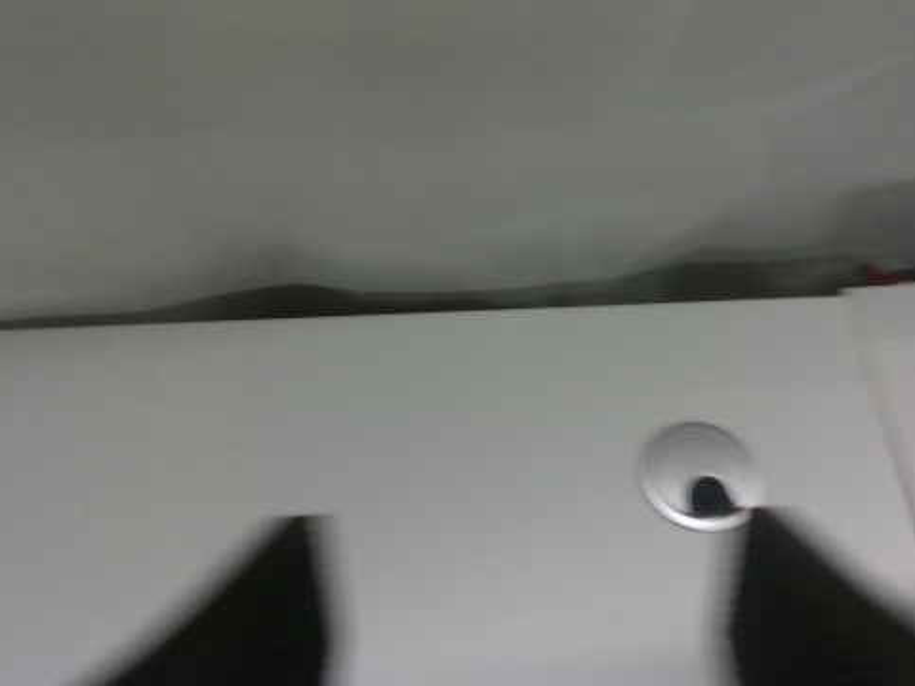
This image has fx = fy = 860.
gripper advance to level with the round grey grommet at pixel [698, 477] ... 0.27 meters.
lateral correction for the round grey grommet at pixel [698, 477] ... Right.
